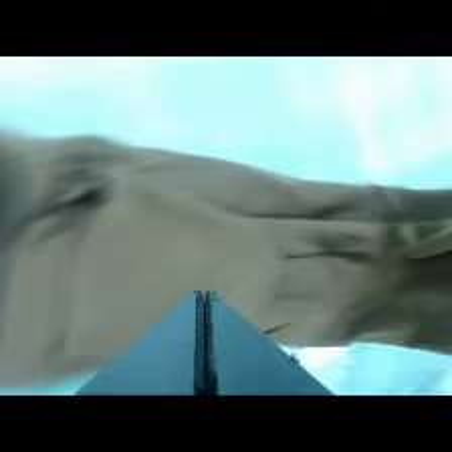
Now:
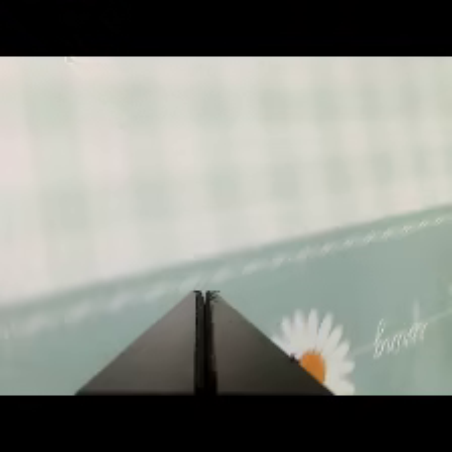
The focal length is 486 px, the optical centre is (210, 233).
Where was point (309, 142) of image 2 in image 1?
[308, 103]
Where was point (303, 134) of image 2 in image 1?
[301, 94]
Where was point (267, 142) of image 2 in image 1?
[258, 113]
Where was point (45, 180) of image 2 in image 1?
out of view
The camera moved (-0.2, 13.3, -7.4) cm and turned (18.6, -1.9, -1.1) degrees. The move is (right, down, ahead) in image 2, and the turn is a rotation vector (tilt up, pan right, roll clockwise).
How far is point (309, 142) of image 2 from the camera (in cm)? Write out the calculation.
In image 1: (308, 103)
Lens distortion: small
Corrected for the turn = (308, 103) rotated by (-18.6, 1.9, 1.1) degrees = (323, 265)
Parallax in y = 265 - 142 = 123 px
Pixels from centre = 265 - 233 = 32 px
Depth = (focal length * move down - pixels from centre * move ahead) / parallax = (486 * 13.3 - 32 * (-7.4)) / 123 = (6463.8 - (-236.8)) / 123 = 6700.6 / 123 = 54.5 cm
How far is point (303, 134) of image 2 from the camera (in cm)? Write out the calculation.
In image 1: (301, 94)
Lens distortion: small
Corrected for the turn = (301, 94) rotated by (-18.6, 1.9, 1.1) degrees = (315, 257)
Parallax in y = 257 - 134 = 123 px
Pixels from centre = 257 - 233 = 24 px
Depth = (focal length * move down - pixels from centre * move ahead) / parallax = (486 * 13.3 - 24 * (-7.4)) / 123 = (6463.8 - (-177.6)) / 123 = 6641.4 / 123 = 54.0 cm
